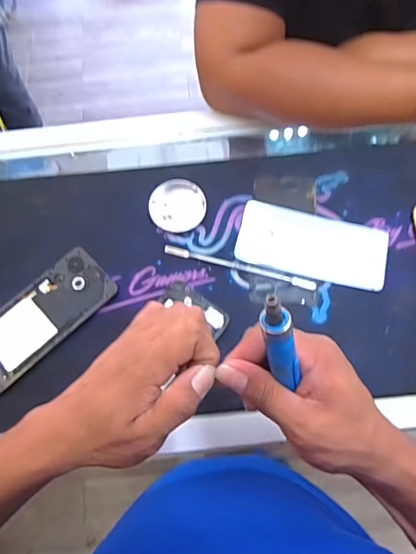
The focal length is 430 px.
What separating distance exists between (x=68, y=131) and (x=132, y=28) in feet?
5.914

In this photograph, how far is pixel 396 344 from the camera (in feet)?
1.438

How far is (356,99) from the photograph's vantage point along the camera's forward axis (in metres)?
0.488

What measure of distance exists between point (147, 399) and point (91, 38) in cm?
222.9

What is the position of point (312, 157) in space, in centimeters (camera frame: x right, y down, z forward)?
(12.7, -14.6, 52.9)

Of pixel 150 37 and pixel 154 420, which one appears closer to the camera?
pixel 154 420

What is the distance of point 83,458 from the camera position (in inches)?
11.31

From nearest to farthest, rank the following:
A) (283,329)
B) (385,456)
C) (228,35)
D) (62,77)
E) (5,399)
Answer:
(283,329) < (385,456) < (5,399) < (228,35) < (62,77)

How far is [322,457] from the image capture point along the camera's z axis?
272 mm

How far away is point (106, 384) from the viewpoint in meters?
0.290

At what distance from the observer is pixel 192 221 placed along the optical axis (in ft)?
1.632

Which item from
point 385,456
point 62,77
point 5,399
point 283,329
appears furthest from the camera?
point 62,77

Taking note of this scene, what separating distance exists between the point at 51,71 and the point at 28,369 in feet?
6.320

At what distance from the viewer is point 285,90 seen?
0.492 metres

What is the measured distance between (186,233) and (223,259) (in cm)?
5.4

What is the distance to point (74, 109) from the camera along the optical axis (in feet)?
6.168

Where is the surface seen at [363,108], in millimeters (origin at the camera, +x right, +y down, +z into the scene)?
(177, -192, 495)

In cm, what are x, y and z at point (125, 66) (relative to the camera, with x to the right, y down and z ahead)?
(-37.5, -96.4, 198.6)

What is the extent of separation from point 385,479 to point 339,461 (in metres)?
0.040

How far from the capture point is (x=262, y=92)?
1.639 feet

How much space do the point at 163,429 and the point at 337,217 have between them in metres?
0.327

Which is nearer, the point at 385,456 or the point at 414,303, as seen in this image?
the point at 385,456
